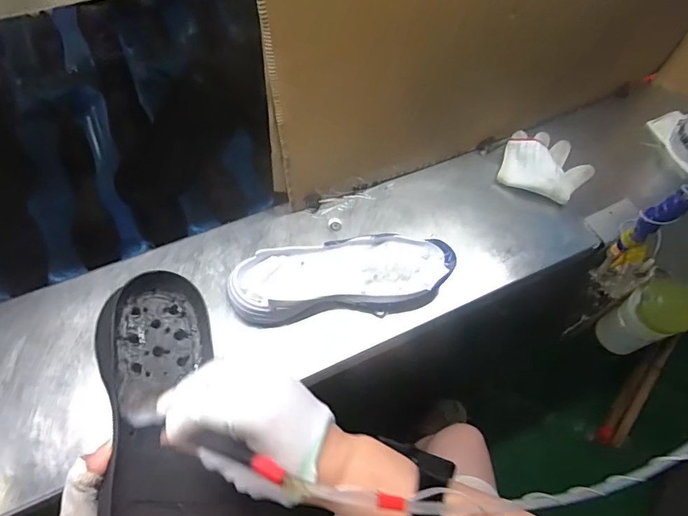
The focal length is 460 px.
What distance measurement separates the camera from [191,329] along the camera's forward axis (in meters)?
0.42

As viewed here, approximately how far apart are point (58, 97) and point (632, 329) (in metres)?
0.99

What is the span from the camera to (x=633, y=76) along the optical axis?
80.4 centimetres

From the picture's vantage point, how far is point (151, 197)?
655mm

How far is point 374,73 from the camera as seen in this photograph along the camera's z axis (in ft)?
2.27

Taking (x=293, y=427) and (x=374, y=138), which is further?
(x=374, y=138)

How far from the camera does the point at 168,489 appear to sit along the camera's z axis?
0.35m

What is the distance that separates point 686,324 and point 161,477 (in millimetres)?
696

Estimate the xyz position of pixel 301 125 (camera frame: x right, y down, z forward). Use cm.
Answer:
(-6.6, -20.4, 70.3)

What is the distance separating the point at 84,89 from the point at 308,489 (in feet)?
2.49

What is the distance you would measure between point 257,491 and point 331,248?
33.1cm

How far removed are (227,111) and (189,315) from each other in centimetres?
36.3

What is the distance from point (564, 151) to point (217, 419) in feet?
2.13

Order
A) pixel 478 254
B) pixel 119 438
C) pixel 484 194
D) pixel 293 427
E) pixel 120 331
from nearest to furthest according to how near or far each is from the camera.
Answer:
pixel 293 427 < pixel 119 438 < pixel 120 331 < pixel 478 254 < pixel 484 194

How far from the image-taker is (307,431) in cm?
30.9

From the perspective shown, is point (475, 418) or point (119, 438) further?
point (475, 418)

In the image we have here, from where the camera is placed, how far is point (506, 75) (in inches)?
26.91

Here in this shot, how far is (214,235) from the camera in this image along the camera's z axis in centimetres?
61.3

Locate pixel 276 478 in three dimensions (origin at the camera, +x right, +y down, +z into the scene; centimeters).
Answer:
(-4.1, 13.3, 27.6)

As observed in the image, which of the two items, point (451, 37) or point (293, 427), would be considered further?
point (451, 37)

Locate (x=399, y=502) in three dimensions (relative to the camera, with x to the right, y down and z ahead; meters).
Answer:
(0.033, 0.146, 0.273)

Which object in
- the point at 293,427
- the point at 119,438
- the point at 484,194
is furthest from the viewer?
the point at 484,194

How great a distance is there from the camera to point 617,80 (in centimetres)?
77.1
